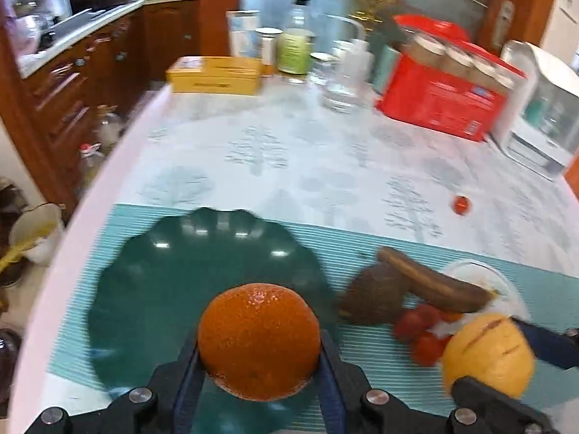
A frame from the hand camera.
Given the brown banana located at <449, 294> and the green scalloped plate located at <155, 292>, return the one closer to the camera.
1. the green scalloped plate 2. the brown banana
2
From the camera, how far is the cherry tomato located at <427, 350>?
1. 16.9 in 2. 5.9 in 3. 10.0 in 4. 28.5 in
3
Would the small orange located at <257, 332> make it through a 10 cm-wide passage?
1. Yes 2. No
1
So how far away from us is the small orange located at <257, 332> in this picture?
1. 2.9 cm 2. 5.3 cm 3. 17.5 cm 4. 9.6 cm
4
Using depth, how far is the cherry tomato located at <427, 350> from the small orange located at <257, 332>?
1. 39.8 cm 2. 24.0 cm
2
